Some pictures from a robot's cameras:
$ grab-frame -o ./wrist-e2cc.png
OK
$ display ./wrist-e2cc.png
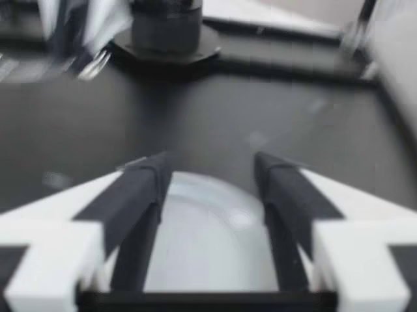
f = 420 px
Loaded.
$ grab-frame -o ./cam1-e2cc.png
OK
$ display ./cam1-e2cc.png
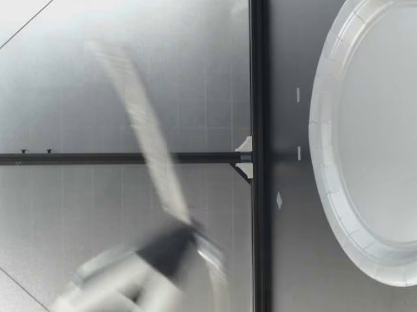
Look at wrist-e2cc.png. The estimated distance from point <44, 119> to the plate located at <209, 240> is 11 in.
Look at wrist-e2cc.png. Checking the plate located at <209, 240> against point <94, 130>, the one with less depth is the plate located at <209, 240>.
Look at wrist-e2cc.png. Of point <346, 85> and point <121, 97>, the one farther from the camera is point <346, 85>.
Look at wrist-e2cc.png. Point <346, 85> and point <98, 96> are 18 in apart.
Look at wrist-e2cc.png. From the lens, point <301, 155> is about 24 in away.
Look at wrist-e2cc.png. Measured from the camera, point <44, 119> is 22 in away.
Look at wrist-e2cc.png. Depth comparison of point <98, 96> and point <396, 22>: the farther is point <396, 22>.
